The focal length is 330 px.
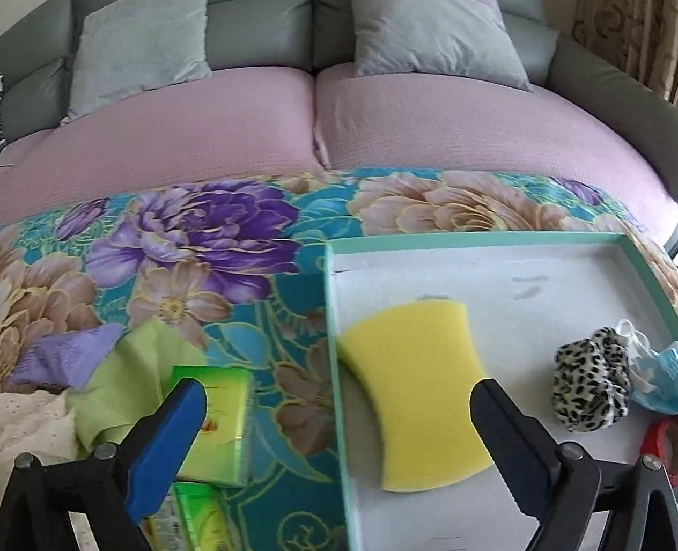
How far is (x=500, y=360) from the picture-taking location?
18.6 centimetres

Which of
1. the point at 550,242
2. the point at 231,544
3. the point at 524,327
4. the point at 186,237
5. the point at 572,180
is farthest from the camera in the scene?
the point at 572,180

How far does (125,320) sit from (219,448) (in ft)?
0.432

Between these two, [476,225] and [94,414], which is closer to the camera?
[94,414]

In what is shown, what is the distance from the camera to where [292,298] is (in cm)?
22.1

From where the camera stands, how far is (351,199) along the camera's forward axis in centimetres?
28.8

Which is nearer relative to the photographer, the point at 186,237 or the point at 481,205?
the point at 186,237

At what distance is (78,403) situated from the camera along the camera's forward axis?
0.428 feet

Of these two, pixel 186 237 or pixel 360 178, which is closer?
pixel 186 237

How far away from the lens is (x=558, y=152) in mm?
397

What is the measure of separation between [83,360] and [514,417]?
22.0 centimetres

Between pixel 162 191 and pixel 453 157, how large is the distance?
34.3cm

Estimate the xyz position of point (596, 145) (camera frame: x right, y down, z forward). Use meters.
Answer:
(0.473, -0.246, 0.435)

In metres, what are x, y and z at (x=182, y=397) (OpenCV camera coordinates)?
(-0.050, 0.038, 0.091)

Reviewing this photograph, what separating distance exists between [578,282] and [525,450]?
0.732 ft

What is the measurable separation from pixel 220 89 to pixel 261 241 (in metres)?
0.444

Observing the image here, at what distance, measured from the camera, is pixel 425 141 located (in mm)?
390

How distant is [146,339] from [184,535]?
0.421 feet

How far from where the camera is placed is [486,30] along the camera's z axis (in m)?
0.538

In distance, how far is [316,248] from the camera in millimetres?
251

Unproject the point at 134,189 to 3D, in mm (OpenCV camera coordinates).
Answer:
(-239, -104, 326)

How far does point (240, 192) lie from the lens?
0.981 feet

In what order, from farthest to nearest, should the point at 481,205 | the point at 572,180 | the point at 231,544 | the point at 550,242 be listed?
the point at 572,180 > the point at 481,205 > the point at 550,242 > the point at 231,544
